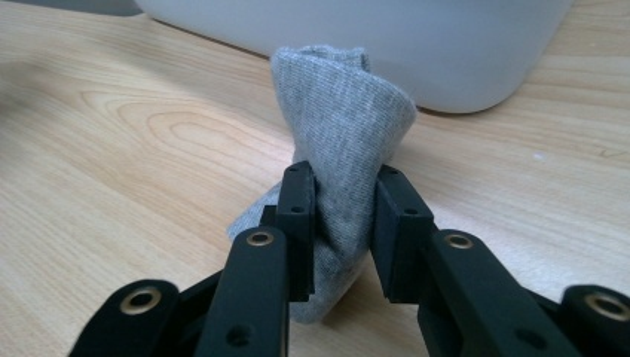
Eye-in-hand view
3D distance between the surface at (92, 37) and the bunched grey cloth at (342, 112): 11.6 in
distance between the surface at (30, 335) and the surface at (69, 67): 8.2 in
the bunched grey cloth at (342, 112) depth: 3.1 in
